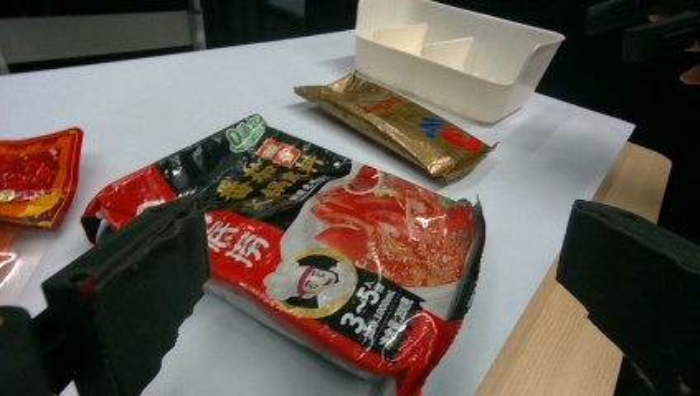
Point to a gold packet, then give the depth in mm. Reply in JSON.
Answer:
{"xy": [397, 124], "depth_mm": 328}

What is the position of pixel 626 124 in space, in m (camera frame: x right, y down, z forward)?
(0.372, -0.100, 0.479)

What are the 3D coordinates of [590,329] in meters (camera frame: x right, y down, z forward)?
(0.152, 0.083, 0.225)

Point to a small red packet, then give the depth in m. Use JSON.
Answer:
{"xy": [33, 174], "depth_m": 0.229}

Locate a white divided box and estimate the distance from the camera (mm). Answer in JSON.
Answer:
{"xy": [463, 56], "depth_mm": 499}

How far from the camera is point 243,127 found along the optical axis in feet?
0.905

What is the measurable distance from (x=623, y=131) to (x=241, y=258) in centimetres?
50.9

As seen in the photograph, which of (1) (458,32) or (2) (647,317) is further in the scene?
(1) (458,32)

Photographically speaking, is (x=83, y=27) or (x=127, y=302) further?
(x=83, y=27)

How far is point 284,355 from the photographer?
0.553ft

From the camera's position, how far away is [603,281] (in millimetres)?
77

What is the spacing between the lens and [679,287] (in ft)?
0.204

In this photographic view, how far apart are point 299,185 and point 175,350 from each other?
0.390ft

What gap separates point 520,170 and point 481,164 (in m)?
0.039

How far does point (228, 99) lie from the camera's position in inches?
15.10

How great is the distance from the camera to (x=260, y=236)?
0.186 metres

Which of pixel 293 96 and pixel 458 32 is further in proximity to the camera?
pixel 458 32

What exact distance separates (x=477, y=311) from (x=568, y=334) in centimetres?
6.7

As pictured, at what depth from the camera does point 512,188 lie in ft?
1.026

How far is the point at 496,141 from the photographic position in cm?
38.5
